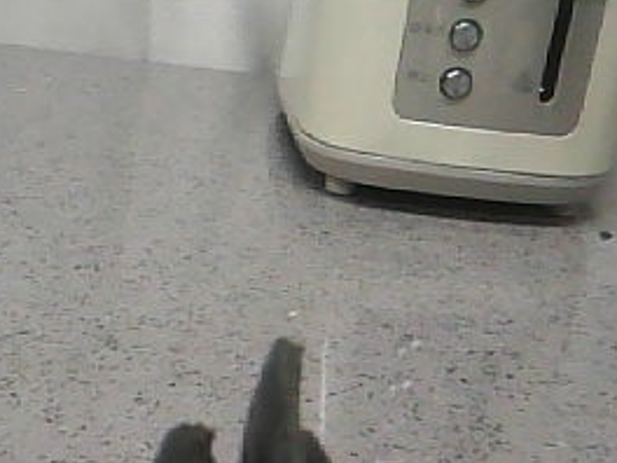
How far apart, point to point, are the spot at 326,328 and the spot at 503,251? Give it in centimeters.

Just about 13 cm.

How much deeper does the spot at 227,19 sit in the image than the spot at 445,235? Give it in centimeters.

My estimate is 25 cm.

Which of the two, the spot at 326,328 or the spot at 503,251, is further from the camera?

The spot at 503,251, it's more distant.

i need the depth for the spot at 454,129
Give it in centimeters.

The spot at 454,129 sits about 50 cm away.

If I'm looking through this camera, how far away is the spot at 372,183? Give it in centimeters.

Roughly 51 cm from the viewpoint.

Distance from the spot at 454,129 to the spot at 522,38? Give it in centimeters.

It's about 5 cm.

